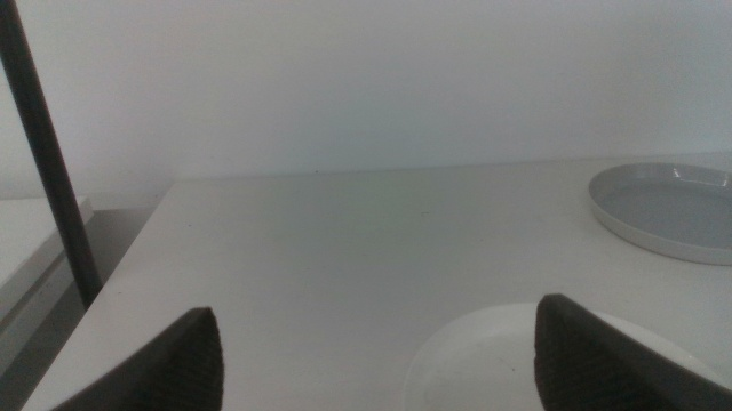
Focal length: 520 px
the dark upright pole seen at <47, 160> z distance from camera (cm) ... 39.1
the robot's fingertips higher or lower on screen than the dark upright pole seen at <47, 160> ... lower
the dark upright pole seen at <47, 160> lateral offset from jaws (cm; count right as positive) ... -24.3
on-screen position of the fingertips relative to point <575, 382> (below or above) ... above
